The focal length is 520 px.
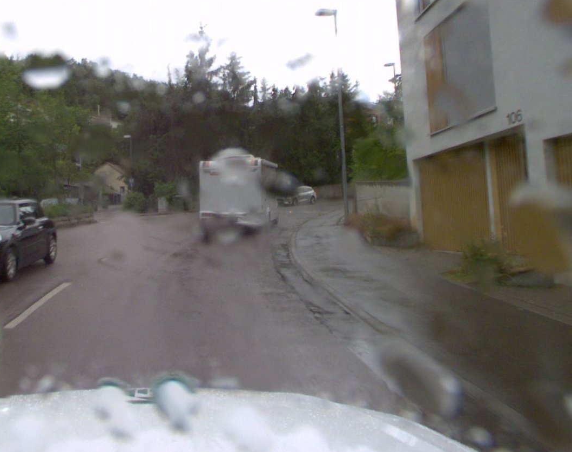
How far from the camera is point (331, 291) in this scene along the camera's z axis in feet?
28.6

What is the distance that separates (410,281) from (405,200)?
7042 mm

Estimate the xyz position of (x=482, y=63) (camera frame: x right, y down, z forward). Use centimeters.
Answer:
(357, -314, 1140)

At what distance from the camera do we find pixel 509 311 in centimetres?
735

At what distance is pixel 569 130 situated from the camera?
8.99m

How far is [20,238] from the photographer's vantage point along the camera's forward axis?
854 cm

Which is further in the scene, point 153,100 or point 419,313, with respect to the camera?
point 153,100

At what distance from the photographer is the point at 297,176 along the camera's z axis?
4859 centimetres

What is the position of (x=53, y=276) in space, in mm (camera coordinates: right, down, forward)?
(-4168, 933, 8794)

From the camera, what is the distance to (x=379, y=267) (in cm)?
1102

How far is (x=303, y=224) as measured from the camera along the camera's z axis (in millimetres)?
21649

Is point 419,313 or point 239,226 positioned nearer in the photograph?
point 419,313

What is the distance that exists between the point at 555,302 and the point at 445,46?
6.75 metres

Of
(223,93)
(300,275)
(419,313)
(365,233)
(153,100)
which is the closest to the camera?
(419,313)

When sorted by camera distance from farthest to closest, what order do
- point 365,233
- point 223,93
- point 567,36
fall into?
point 223,93 > point 365,233 > point 567,36

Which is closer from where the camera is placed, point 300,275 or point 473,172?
point 300,275

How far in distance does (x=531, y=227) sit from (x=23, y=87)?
655 inches

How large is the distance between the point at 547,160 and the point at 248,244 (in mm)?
7784

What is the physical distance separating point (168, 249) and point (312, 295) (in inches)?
249

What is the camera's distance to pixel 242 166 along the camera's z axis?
1774 centimetres

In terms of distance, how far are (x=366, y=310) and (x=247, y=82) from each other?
3851 centimetres

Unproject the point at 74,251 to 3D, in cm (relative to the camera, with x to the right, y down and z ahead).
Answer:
(-539, 70, 1258)

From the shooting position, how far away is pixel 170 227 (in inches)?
815
